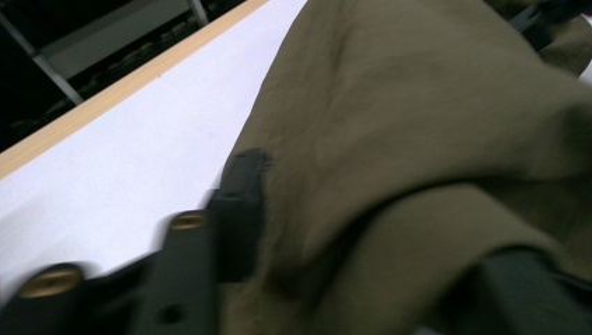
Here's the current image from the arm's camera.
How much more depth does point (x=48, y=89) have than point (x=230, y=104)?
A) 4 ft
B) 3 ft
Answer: A)
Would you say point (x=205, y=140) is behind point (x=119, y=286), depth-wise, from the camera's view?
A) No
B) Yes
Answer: B)
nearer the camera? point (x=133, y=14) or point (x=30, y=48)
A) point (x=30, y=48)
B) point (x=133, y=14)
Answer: A)
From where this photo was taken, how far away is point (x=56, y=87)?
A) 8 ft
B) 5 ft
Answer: B)
